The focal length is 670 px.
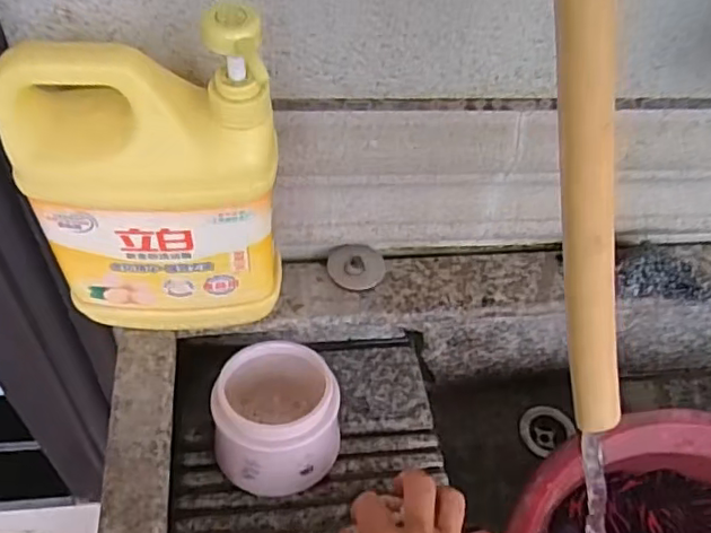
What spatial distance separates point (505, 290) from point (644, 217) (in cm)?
13.5

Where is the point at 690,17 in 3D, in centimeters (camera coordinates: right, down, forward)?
(21.7, -16.1, 43.2)

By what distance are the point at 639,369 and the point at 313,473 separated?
0.421 metres

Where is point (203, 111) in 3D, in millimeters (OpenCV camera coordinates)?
(-82, -84, 362)

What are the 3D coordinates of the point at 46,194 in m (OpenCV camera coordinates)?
(-0.173, -0.040, 0.375)

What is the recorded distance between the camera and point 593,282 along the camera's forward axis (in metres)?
0.298

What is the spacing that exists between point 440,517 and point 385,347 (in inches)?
8.12

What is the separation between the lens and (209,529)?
0.492 m

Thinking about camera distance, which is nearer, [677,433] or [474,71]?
[474,71]

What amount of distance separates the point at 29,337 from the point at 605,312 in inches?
18.87

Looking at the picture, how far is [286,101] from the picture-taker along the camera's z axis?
44.2 cm

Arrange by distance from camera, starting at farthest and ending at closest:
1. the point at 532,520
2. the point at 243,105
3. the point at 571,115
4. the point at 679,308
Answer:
the point at 679,308, the point at 532,520, the point at 243,105, the point at 571,115

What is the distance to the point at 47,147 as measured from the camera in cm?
35.8

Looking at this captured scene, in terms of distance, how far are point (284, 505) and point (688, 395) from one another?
0.477 m

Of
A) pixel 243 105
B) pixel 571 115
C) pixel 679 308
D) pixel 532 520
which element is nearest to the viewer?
pixel 571 115

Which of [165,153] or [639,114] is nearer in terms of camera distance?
[165,153]

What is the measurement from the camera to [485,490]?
665mm

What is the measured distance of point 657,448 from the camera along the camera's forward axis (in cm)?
59.6

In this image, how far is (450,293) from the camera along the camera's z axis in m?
0.545

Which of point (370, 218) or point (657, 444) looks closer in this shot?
point (370, 218)

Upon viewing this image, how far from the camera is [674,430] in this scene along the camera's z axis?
1.925 feet

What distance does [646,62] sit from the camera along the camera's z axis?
45.1 cm

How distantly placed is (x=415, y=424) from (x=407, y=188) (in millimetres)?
207
